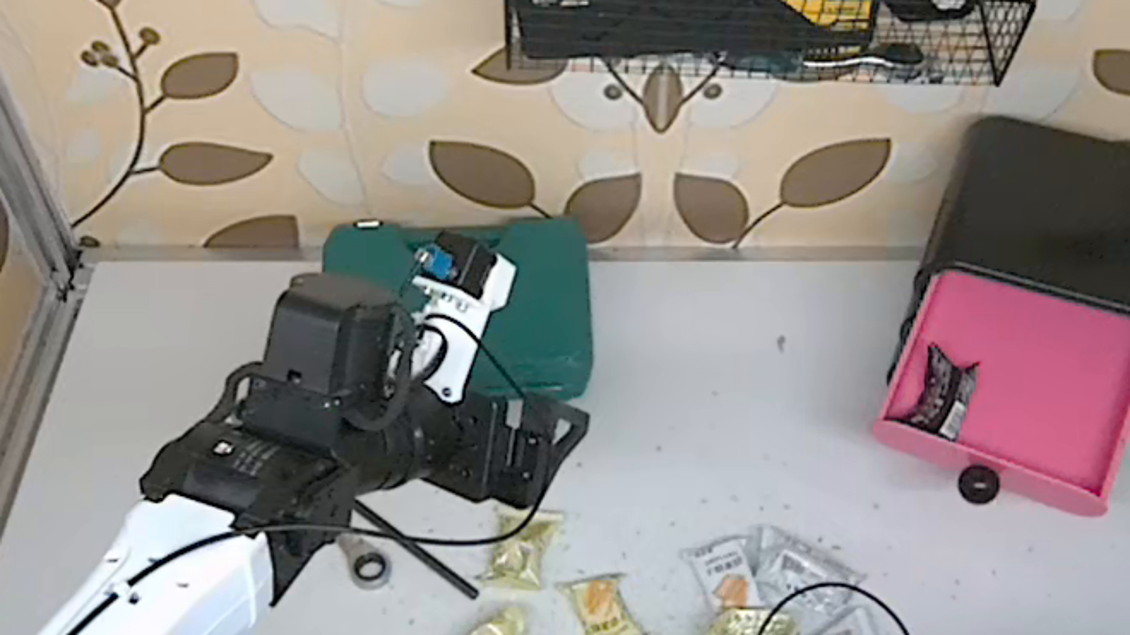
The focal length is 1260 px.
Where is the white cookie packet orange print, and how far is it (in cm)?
(726, 567), 99.3 cm
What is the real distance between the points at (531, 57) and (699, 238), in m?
0.40
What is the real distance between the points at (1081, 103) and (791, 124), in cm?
25.8
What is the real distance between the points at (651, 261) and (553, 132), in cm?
18.4
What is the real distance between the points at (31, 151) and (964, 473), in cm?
87.9
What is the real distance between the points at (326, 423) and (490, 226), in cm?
61.7
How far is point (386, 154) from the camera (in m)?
1.17
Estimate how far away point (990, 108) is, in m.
1.13
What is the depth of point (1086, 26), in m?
1.06
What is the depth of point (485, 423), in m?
0.71
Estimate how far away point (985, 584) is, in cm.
100.2
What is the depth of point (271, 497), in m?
0.58
